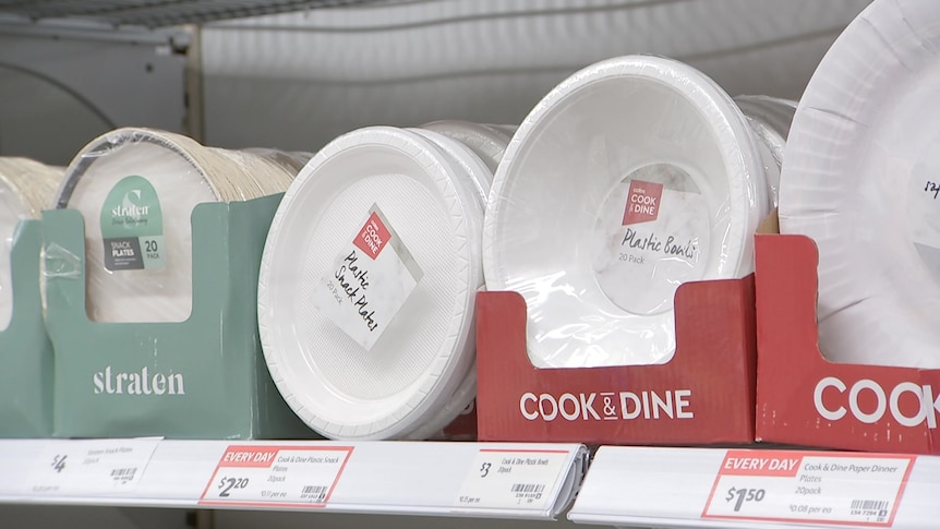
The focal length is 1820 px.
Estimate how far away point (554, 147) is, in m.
1.25
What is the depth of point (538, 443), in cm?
117.7
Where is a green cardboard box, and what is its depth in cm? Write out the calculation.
Pixel: (169, 355)
Endpoints: (56, 355), (256, 331)
Span in the image = sqrt((256 - 56)**2 + (355 - 331)**2) = 201 px
Real span ~ 14.8 cm
Distance from the camera = focal length * real span / span in the image = 1820 * 14.8 / 201 = 134.0 cm
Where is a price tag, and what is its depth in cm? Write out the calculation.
Pixel: (809, 488)
Endpoints: (713, 488), (905, 483)
Span in the image = sqrt((905 - 713)**2 + (488 - 483)**2) = 192 px
Real span ~ 11.0 cm
Distance from the camera = focal length * real span / span in the image = 1820 * 11.0 / 192 = 104.3 cm
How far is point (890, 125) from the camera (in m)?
1.10
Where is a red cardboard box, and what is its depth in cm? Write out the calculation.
Pixel: (625, 391)
Endpoints: (479, 391), (754, 369)
Span in the image = sqrt((754 - 479)**2 + (391 - 369)**2) = 276 px
Real span ~ 17.2 cm
Distance from the camera = focal length * real span / span in the image = 1820 * 17.2 / 276 = 113.4 cm
